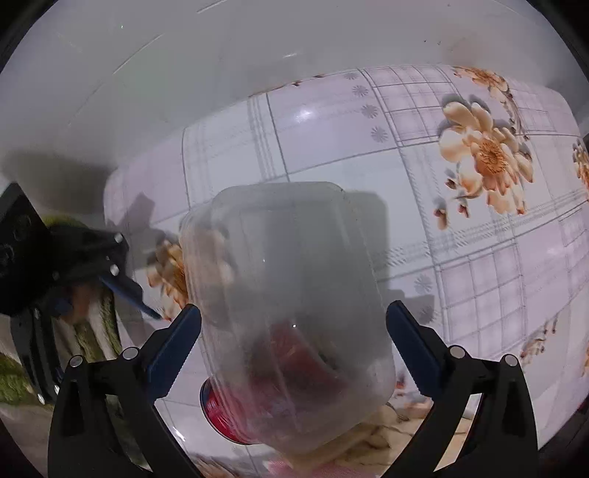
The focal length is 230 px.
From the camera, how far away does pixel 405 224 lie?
0.157 metres

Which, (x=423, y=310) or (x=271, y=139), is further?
(x=271, y=139)

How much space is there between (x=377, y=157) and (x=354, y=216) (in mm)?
54

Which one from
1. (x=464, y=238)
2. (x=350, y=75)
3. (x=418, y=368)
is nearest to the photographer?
(x=418, y=368)

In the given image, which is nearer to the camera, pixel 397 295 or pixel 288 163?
pixel 397 295

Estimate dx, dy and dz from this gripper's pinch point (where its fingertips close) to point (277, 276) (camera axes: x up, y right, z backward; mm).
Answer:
(11, -12, -41)

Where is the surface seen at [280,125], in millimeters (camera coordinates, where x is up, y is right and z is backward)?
(106, -10, -185)

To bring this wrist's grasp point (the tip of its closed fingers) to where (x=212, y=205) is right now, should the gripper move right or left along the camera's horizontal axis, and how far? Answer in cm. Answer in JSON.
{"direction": "left", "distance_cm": 7.1}

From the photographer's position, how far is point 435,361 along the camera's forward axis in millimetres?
60

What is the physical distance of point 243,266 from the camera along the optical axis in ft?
0.578

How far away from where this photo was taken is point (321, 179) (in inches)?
6.87

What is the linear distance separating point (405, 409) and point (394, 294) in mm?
105

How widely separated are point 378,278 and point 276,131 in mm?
151

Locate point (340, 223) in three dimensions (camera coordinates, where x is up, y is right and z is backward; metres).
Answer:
(0.015, 0.037, -0.168)

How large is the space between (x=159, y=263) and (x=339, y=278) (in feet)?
0.579

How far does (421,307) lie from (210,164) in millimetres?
221

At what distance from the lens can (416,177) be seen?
15.7cm

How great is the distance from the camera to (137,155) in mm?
227

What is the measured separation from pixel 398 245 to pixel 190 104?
0.820 feet

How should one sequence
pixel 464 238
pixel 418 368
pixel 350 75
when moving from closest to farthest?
pixel 418 368
pixel 464 238
pixel 350 75

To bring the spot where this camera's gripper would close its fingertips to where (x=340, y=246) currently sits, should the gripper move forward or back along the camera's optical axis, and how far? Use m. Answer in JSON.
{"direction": "forward", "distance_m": 0.037}

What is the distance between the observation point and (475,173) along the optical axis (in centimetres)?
14.4

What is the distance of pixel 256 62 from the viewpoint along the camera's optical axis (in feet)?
0.547

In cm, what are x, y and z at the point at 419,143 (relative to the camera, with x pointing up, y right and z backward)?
(8.5, 10.9, -15.7)

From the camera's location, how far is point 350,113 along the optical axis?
17.1cm

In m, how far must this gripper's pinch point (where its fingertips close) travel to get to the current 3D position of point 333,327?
0.047

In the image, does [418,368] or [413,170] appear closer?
[418,368]
